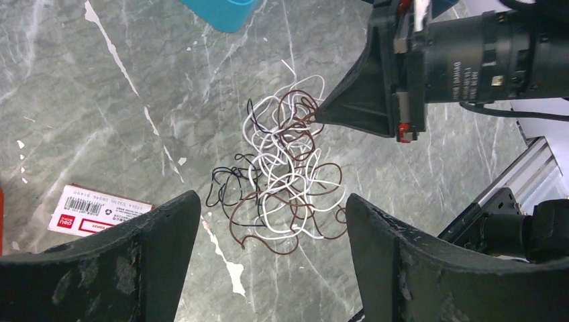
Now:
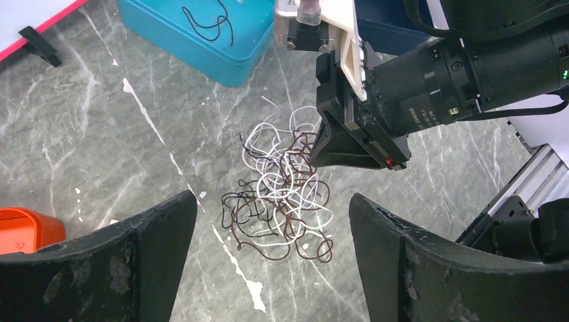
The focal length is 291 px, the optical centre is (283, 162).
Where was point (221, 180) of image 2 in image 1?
[204, 146]
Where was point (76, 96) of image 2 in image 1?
[17, 17]
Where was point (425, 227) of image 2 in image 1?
[418, 216]
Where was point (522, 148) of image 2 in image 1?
[520, 139]
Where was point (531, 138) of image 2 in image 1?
[529, 129]
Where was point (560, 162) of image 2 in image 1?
[551, 156]
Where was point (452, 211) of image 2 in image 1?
[446, 199]
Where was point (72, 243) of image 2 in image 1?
on the gripper
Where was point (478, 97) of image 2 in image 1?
moved
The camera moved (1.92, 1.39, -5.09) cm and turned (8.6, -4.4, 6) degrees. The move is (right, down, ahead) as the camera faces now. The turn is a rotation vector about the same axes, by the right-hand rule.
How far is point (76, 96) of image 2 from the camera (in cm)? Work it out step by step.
Same point in image 1: (17, 17)
Lens distortion: small
With the camera's turn undone = (17, 17) rotated by (-8.6, 4.4, -6) degrees = (58, 99)
Shift in x = 58 - 76 = -18 px
Pixels from centre = 58 - 283 = -225 px
Depth = (focal length * move right - pixels from centre * move ahead) / shift = (291 * 1.92 - (-225) * (-5.09)) / (-18) = (558.72 - 1145.25) / (-18) = -586.53 / (-18) = 32.6 cm
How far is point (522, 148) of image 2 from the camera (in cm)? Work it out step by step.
Same point in image 1: (520, 139)
Lens distortion: small
With the camera's turn undone = (520, 139) rotated by (-8.6, 4.4, -6) degrees = (556, 155)
Shift in x = 556 - 522 = 34 px
Pixels from centre = 556 - 283 = 273 px
Depth = (focal length * move right - pixels from centre * move ahead) / shift = (291 * 1.92 - 273 * (-5.09)) / 34 = (558.72 - (-1389.57)) / 34 = 1948.29 / 34 = 57.3 cm
